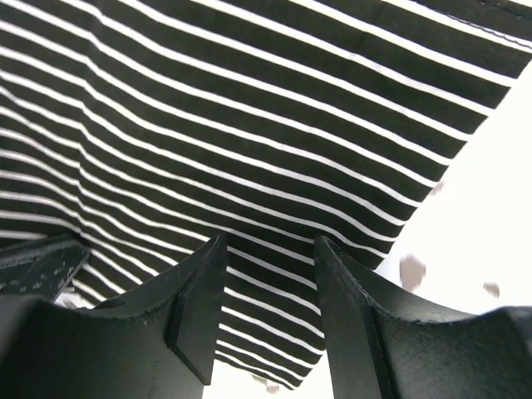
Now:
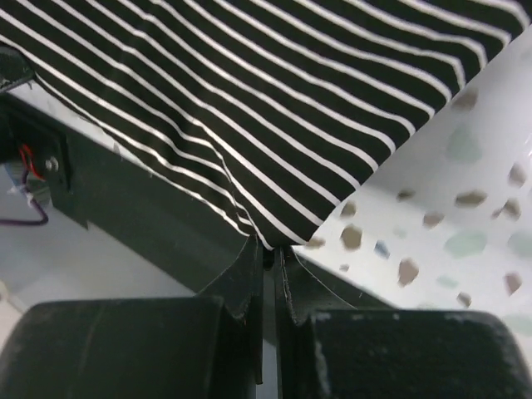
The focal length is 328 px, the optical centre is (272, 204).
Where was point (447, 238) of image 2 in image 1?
out of view
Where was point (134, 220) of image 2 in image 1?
out of view
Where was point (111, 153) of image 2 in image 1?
out of view
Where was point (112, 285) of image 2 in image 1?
out of view
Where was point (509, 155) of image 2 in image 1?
out of view
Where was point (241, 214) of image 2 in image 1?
moved
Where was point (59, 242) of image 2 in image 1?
out of view
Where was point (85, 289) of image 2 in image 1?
out of view
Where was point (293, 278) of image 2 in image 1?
on the gripper
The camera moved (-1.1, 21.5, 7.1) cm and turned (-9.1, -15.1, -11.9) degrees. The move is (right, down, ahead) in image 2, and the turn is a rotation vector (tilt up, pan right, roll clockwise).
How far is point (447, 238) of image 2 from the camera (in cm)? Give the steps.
Same point in image 1: out of view, so can't triangulate
Depth ≈ 18.6 cm
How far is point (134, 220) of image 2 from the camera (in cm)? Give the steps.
Same point in image 1: out of view, so can't triangulate
Depth ≈ 33.4 cm
